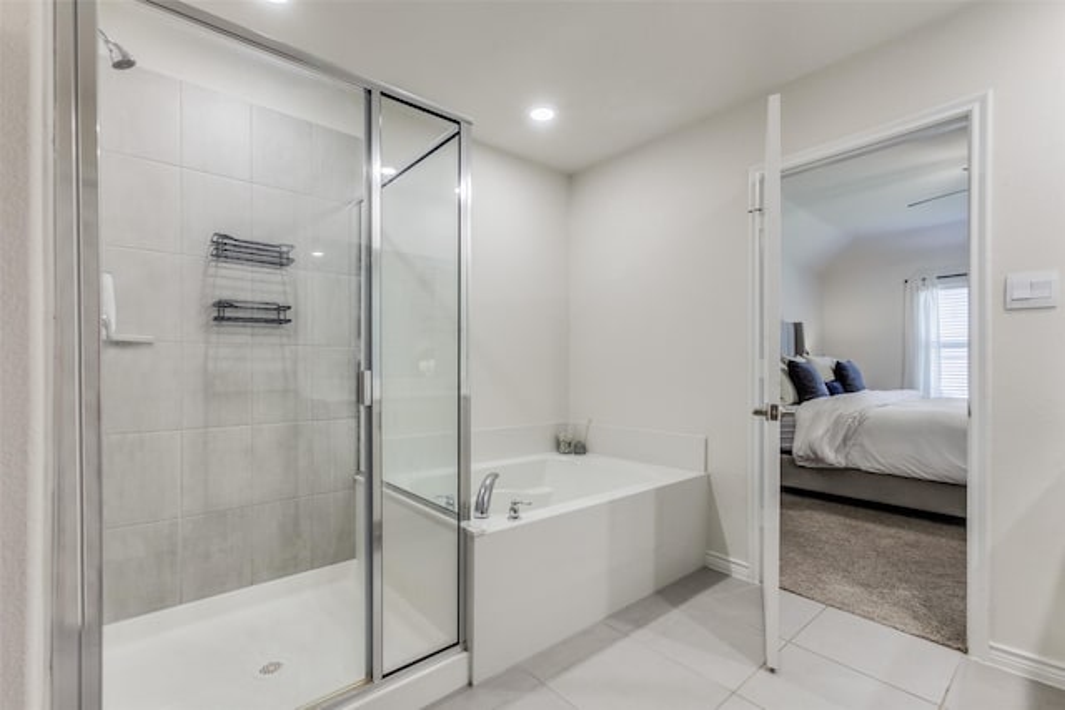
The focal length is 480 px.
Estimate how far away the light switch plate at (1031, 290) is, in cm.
166.0
